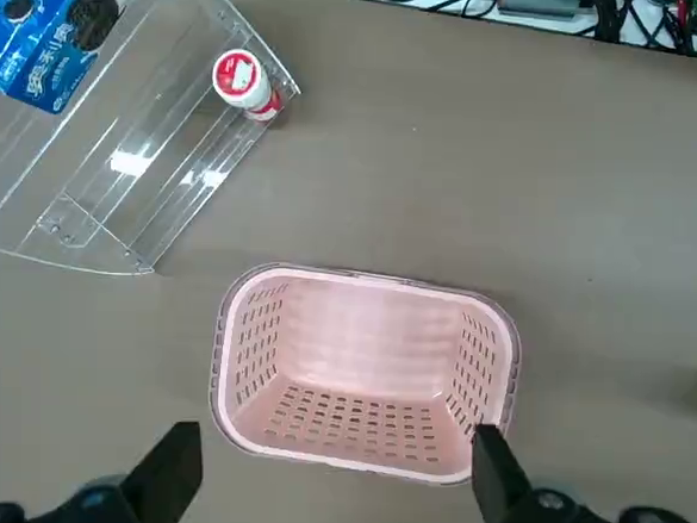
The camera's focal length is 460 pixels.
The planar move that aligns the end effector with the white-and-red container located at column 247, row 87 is 121 millimeters to the left and 210 millimeters up.
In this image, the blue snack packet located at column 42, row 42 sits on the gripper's left.
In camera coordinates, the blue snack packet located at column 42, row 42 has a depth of 355 millimeters.
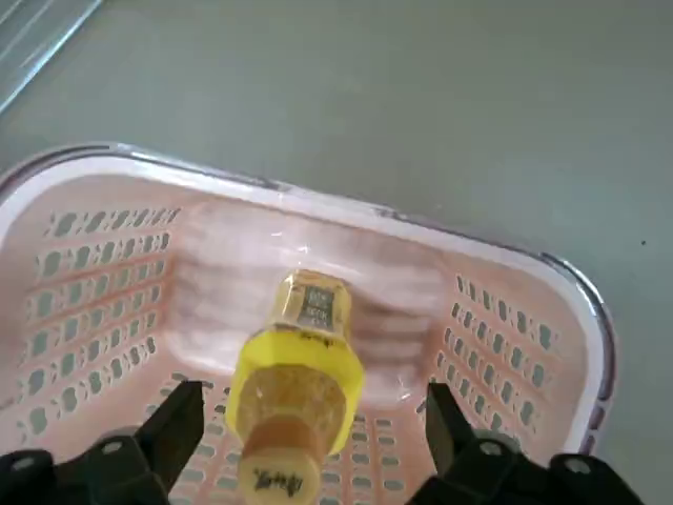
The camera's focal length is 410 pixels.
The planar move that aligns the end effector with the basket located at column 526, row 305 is 109 millimeters to the right and 17 millimeters up.
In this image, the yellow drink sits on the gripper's left.
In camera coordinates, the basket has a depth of 221 millimeters.
